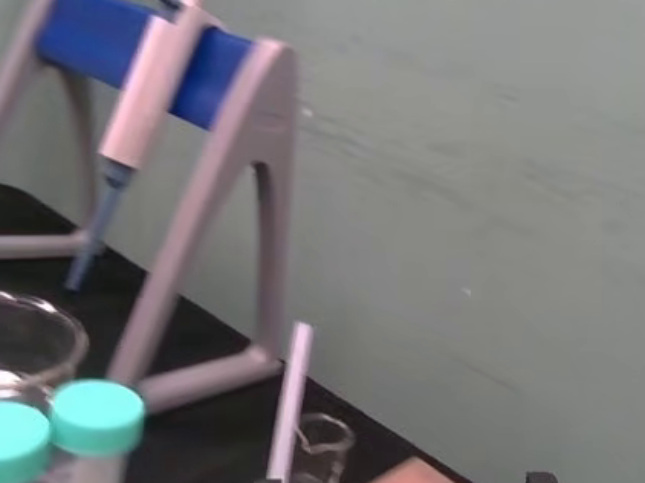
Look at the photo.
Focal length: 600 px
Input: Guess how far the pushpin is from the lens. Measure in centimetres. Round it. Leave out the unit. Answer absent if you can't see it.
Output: absent
Input: Locate the stirring rod and estimate the distance from the camera (centimetres). Answer absent if you can't see it.
Output: x=288, y=405, 23 centimetres
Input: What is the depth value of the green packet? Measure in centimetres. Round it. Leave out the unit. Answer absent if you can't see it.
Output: absent
Input: Say the depth of the point at x=523, y=35. Measure in centimetres. Round it. Leave out the unit.
Output: 67
Input: The point at x=434, y=175 — depth? Measure in centimetres. Round it. Leave out the unit.
Output: 75
